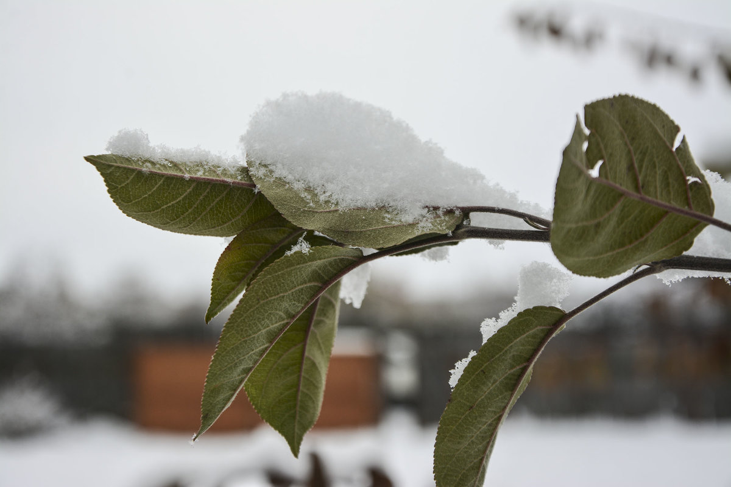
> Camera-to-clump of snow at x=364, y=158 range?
25.6 cm.
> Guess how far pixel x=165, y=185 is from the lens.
24.4 cm.
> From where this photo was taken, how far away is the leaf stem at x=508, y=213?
24.4 cm.
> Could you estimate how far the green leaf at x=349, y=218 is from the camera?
24.0 cm.
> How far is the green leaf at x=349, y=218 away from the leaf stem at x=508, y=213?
5.4 cm.
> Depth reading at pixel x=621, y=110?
20.9 cm.
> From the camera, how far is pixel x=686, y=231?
22.0 cm.
